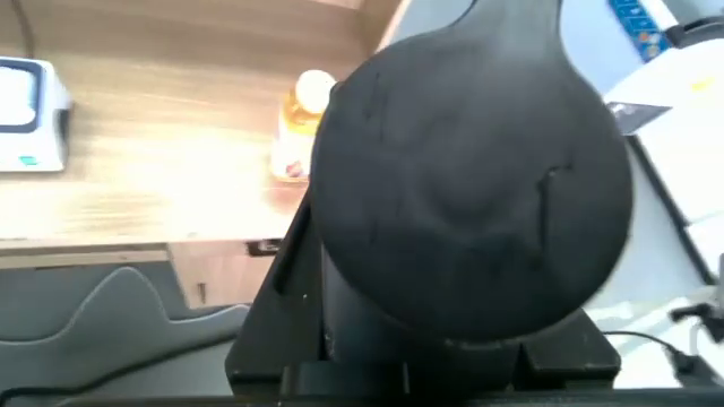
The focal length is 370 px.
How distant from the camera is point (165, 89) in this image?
0.468 meters

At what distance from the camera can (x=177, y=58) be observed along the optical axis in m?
0.486

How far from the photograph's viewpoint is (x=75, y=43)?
0.441 meters

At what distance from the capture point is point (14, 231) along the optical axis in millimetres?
351

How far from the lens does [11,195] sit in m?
0.361

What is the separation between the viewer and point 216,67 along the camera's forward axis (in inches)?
19.94

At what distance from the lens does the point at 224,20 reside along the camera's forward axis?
54.0 cm

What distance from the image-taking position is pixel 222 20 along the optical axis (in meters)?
0.538
